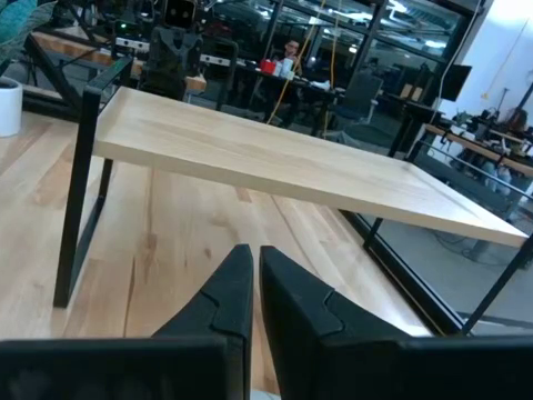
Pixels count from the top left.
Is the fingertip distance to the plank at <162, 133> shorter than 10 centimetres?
No.
